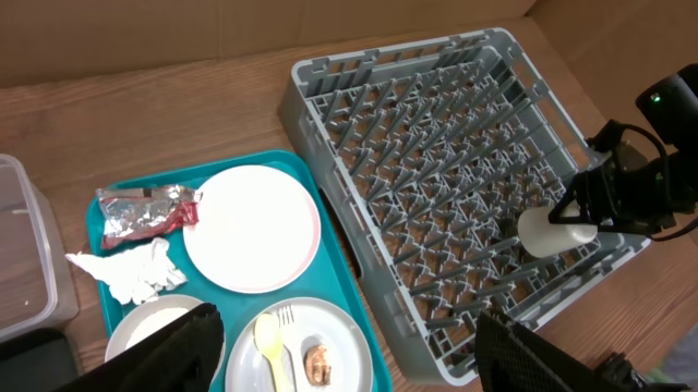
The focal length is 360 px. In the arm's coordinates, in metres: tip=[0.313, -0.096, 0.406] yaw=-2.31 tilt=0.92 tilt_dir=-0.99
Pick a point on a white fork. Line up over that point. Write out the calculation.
White fork: pixel (287, 317)
Going straight down, the gripper lands at: (250, 348)
Gap right in the image ≈ 0.044 m
Gap up in the image ≈ 0.040 m
Image right, in the arm's axes = (cos(yaw), sin(yaw)) = (cos(-2.31), sin(-2.31)) = (-0.674, -0.739)
Image up, in the arm's axes = (-sin(yaw), cos(yaw)) = (0.739, -0.674)
Move = gap right · image right + gap up · image up = 0.044 · (-0.674, -0.739) + 0.040 · (0.739, -0.674) = (0.000, -0.059) m
Target = tip + move = (0.313, -0.096) + (0.000, -0.059) = (0.313, -0.155) m
Length of the move = √(0.000² + (-0.059)²) = 0.059 m
Lined up already (within 0.02 m)? 0.059 ≥ 0.02, so no
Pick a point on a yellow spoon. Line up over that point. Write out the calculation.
Yellow spoon: pixel (267, 331)
Going straight down, the gripper lands at: (250, 348)
Gap right in the image ≈ 0.019 m
Gap up in the image ≈ 0.020 m
Image right, in the arm's axes = (cos(yaw), sin(yaw)) = (cos(-2.31), sin(-2.31)) = (-0.674, -0.739)
Image up, in the arm's axes = (-sin(yaw), cos(yaw)) = (0.739, -0.674)
Move = gap right · image right + gap up · image up = 0.019 · (-0.674, -0.739) + 0.020 · (0.739, -0.674) = (0.002, -0.028) m
Target = tip + move = (0.313, -0.096) + (0.002, -0.028) = (0.315, -0.124) m
Length of the move = √(0.002² + (-0.028)²) = 0.028 m
Lined up already (within 0.02 m)? 0.028 ≥ 0.02, so no
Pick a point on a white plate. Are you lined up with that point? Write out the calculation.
White plate: pixel (253, 239)
Going straight down, the gripper lands at: (250, 348)
Gap right in the image ≈ -0.012 m
Gap up in the image ≈ 0.144 m
Image right, in the arm's axes = (cos(yaw), sin(yaw)) = (cos(-2.31), sin(-2.31)) = (-0.674, -0.739)
Image up, in the arm's axes = (-sin(yaw), cos(yaw)) = (0.739, -0.674)
Move = gap right · image right + gap up · image up = -0.012 · (-0.674, -0.739) + 0.144 · (0.739, -0.674) = (0.115, -0.088) m
Target = tip + move = (0.313, -0.096) + (0.115, -0.088) = (0.428, -0.184) m
Length of the move = √(0.115² + (-0.088)²) = 0.145 m
Lined up (within 0.02 m)? 0.145 ≥ 0.02, so no
